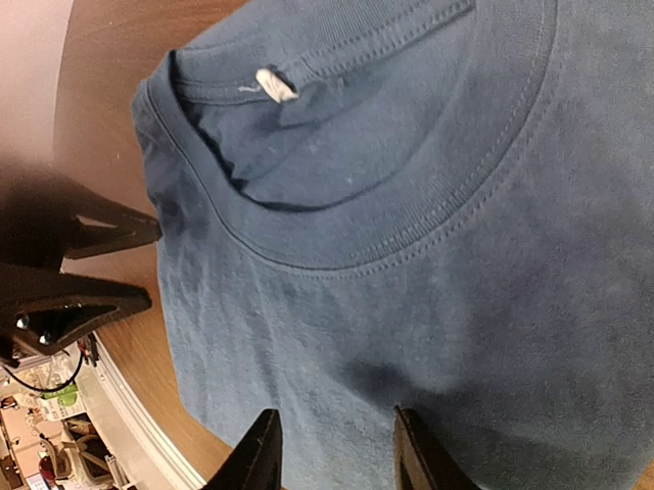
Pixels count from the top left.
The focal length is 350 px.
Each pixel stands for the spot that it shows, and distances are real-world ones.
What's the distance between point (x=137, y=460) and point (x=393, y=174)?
67.9cm or so.
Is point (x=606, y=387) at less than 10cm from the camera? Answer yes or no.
Yes.
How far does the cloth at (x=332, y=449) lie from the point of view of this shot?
The camera is 11.2cm from the cloth at (x=332, y=449).
